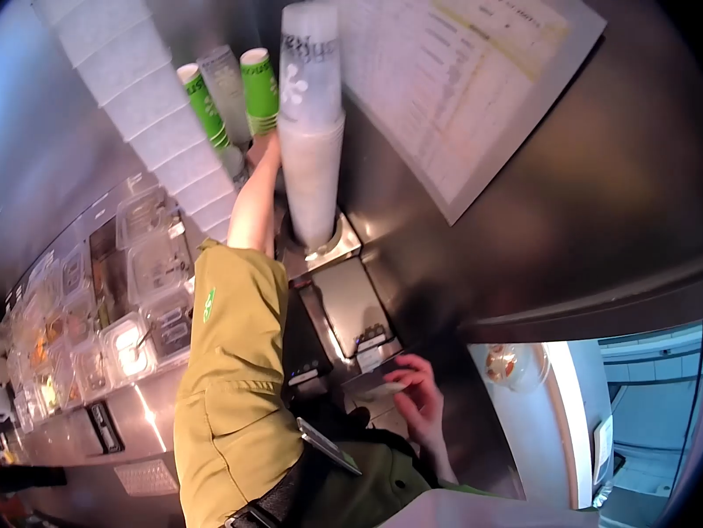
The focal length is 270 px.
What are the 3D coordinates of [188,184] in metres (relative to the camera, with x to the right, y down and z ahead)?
(-0.191, -0.095, 0.268)

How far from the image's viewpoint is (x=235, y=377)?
156 millimetres

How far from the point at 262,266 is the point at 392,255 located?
15.08 inches

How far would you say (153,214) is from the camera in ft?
1.83

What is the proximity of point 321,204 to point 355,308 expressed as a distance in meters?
0.21

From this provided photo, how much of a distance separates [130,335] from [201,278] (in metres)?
0.47

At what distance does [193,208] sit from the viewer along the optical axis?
1.033 ft

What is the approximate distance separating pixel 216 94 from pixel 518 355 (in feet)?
2.46

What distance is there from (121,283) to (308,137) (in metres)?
0.85

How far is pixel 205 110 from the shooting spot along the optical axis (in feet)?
1.33

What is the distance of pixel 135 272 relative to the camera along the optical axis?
515 millimetres

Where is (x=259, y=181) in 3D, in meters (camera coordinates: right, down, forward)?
(-0.122, -0.111, 0.339)

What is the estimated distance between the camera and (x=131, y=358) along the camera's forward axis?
48.3cm

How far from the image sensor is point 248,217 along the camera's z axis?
28.4 centimetres

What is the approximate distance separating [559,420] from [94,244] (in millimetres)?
1388

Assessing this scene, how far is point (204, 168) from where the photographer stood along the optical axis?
266 millimetres

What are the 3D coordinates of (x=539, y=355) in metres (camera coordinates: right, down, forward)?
(0.262, 0.123, 0.293)

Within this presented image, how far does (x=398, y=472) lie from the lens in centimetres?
21.6
